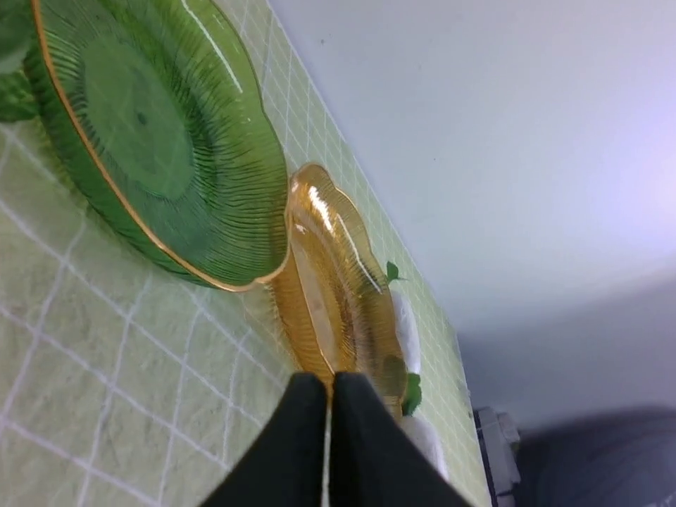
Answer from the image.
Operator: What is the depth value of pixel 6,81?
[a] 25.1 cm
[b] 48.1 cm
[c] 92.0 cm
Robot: a
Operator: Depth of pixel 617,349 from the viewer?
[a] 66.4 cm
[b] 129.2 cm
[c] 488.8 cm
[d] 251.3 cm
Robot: b
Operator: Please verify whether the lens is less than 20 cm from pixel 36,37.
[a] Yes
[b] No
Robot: b
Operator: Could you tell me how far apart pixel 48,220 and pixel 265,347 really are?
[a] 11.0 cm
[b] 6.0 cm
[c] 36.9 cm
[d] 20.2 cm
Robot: d
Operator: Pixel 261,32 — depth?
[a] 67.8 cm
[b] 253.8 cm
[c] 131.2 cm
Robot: a
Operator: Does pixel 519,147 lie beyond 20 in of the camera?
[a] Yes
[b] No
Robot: a
